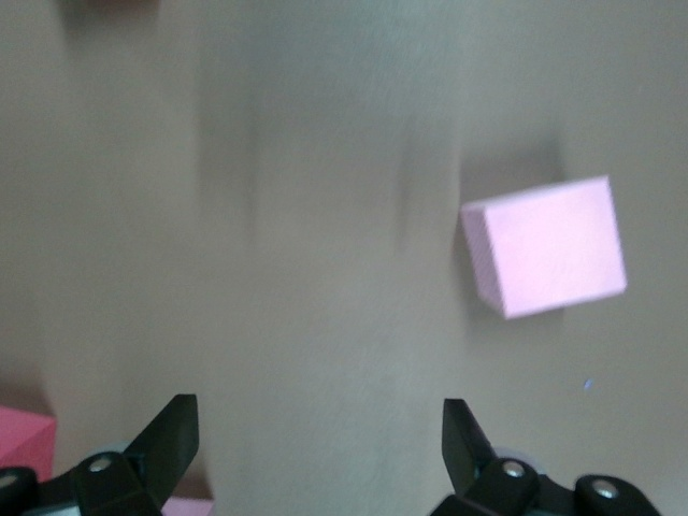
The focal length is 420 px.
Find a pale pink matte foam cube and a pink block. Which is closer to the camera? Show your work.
Pale pink matte foam cube: at (543, 244), depth ≈ 21.3 cm
Pink block: at (27, 432), depth ≈ 28.2 cm
Depths: 21.3 < 28.2
Closer to the camera: pale pink matte foam cube
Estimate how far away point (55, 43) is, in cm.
26.5
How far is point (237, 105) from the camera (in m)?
0.267
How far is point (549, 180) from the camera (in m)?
0.267
